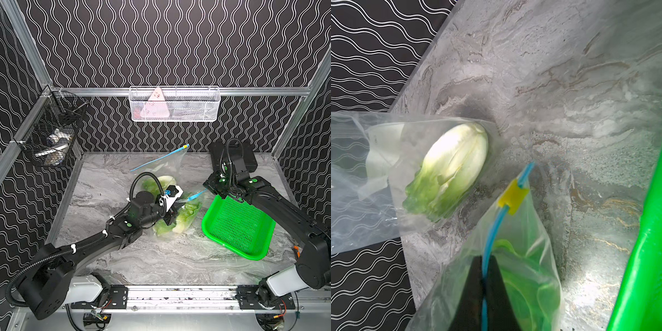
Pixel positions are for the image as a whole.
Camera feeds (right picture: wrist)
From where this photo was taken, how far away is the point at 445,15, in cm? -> 40.0 cm
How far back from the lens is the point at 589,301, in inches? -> 9.9 in
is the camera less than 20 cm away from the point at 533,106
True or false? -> false
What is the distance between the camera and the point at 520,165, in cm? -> 29.9 cm
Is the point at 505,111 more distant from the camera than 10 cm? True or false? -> true
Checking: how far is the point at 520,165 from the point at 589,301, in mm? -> 192 mm
